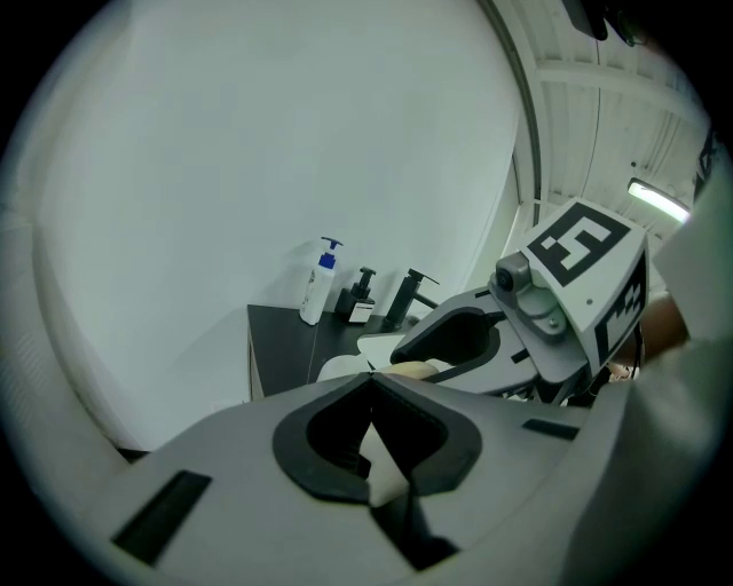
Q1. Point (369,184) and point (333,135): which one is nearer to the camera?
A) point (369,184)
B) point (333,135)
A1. B

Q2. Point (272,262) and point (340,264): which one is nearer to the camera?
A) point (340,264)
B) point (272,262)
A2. B

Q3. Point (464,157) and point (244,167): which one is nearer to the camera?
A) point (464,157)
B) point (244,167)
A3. B

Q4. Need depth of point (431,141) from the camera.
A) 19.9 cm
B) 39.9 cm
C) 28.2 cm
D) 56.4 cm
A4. B

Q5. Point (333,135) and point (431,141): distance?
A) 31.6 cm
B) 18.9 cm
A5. A

